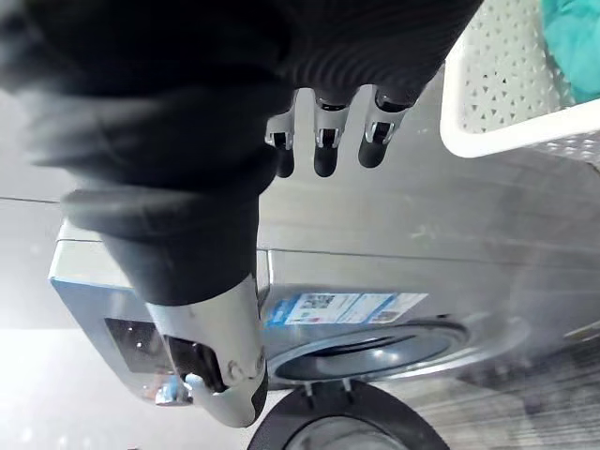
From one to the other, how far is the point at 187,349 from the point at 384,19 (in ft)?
0.251

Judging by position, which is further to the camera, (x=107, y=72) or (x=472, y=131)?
(x=472, y=131)

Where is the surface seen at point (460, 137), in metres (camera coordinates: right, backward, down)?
(0.122, -0.204, -0.070)

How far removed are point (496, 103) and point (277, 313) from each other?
0.230 metres

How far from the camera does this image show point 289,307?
0.226 meters

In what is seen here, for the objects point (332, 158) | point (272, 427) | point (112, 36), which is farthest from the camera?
point (272, 427)

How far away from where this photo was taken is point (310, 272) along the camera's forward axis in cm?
21.4

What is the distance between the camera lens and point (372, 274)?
0.762 feet

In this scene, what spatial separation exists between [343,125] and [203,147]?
0.430ft

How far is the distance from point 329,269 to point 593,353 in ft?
2.150

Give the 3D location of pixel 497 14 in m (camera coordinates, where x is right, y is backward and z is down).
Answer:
(0.157, -0.212, -0.169)

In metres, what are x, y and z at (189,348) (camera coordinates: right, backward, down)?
(-0.024, -0.066, 0.027)

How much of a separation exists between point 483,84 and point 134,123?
0.252 m

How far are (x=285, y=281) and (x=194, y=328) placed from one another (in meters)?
0.144

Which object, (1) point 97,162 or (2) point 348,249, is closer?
(1) point 97,162

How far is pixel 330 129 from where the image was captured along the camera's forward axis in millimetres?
159

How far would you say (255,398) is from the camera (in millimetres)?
84

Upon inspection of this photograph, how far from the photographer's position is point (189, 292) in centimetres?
6.1

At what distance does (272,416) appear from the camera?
467 mm

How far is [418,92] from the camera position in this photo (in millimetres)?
84

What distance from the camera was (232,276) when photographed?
0.064 metres

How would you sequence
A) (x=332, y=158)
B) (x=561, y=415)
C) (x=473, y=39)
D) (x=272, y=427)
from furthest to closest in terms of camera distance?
(x=561, y=415) → (x=272, y=427) → (x=473, y=39) → (x=332, y=158)

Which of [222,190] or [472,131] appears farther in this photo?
[472,131]
